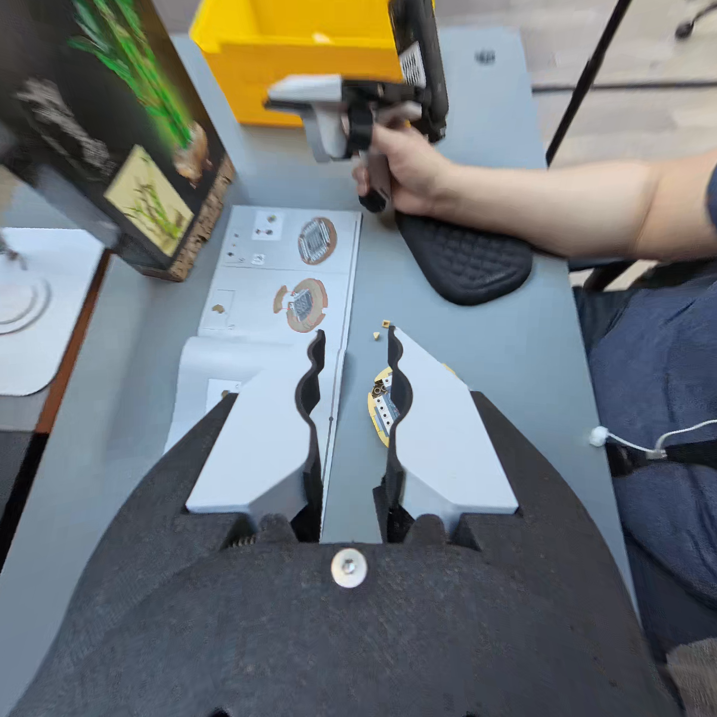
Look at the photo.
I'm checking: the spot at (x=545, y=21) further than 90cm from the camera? Yes
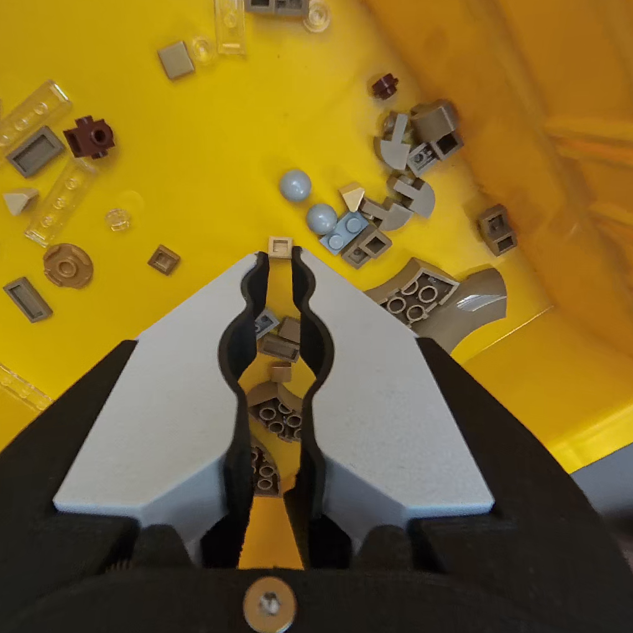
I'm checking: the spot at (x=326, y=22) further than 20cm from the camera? No
